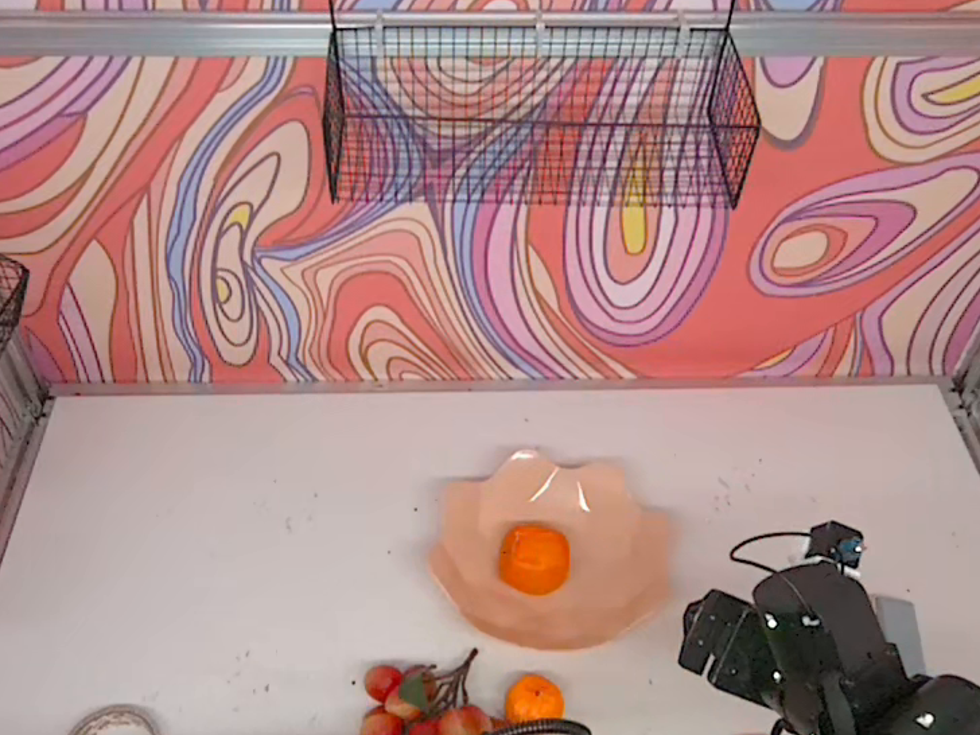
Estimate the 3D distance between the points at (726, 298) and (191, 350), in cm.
66.2
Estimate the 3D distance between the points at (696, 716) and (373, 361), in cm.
59.0
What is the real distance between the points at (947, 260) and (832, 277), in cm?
13.0
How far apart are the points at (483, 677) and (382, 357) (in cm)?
45.5
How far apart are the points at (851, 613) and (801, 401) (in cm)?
70.8
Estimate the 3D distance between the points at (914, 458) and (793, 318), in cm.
22.1
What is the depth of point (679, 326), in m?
1.227
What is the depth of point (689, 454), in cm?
118.3
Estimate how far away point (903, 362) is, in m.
1.279
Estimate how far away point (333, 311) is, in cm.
120.2
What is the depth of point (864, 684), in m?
0.610
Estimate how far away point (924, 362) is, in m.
1.283
